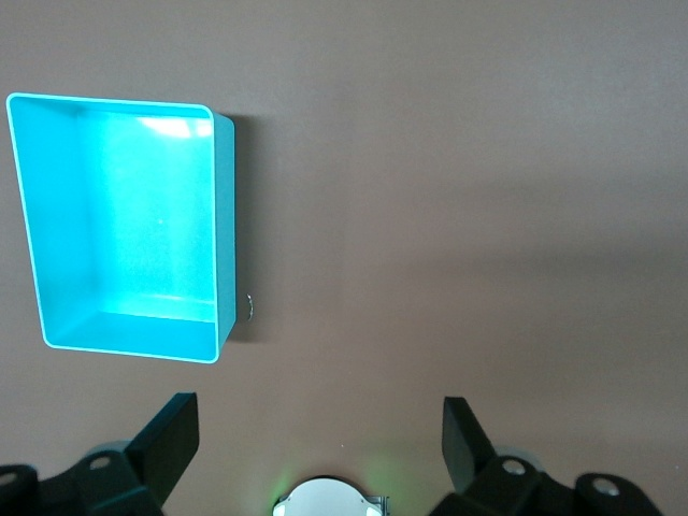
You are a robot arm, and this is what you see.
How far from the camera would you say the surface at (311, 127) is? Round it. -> 0.55 metres
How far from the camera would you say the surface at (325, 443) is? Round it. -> 0.69 metres
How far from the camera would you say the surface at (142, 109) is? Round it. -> 0.50 metres
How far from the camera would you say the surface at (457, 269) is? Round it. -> 0.59 metres
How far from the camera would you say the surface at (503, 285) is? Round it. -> 0.60 metres
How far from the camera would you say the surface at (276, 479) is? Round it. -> 0.72 metres
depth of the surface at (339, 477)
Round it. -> 0.71 metres
